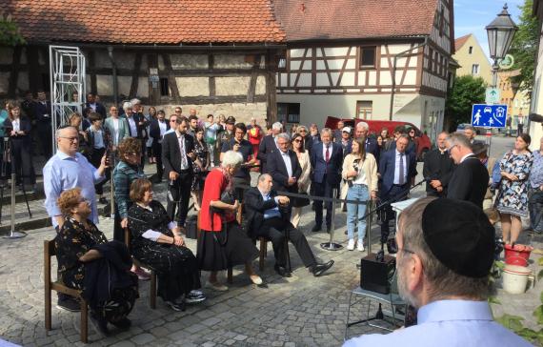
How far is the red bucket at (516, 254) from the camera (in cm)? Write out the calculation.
Edge pixels: (503, 249), (532, 249)
True size ≈ 35.8 cm
Size in pixels = 532 - 503 = 29 px
Focal length ≈ 470 px
Distance = focal length · true size / size in pixels = 470 · 35.8 / 29 = 580.2 cm
